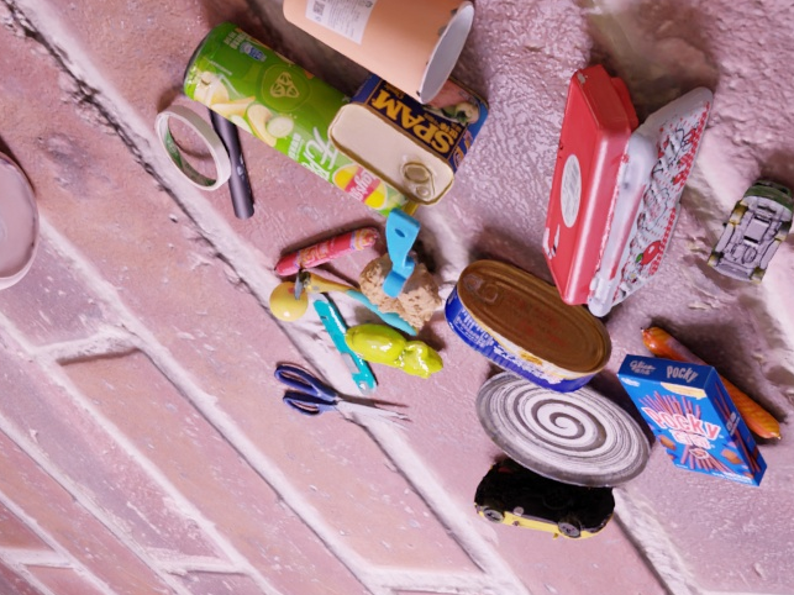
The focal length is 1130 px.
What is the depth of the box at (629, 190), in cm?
84.4
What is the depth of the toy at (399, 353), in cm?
114.4
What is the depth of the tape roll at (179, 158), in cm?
104.3
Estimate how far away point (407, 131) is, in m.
0.840
